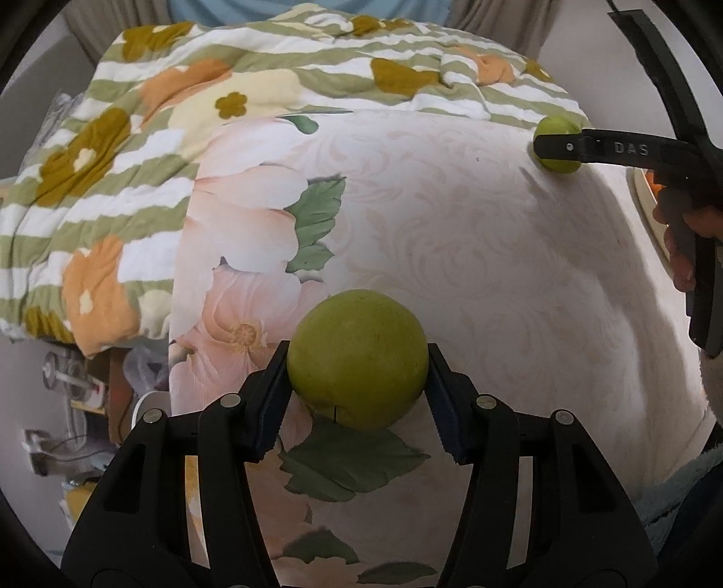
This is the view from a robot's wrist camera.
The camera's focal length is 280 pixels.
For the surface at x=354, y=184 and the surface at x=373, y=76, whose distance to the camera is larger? Comparing the surface at x=373, y=76 and the surface at x=354, y=184, the more distant object is the surface at x=373, y=76.
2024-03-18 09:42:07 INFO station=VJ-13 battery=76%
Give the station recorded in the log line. VJ-13
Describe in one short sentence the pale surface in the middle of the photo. It is a pale, cream-coloured surface printed with large pink flowers and green leaves.
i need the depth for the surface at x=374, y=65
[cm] The distance from the camera to the surface at x=374, y=65 is 47.1 cm.
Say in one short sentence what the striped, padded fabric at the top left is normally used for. It is normally used to keep someone warm in bed.
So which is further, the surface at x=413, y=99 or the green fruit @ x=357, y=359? Of the surface at x=413, y=99 and the green fruit @ x=357, y=359, the one with the larger depth is the surface at x=413, y=99.
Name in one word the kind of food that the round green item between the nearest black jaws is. Fruit
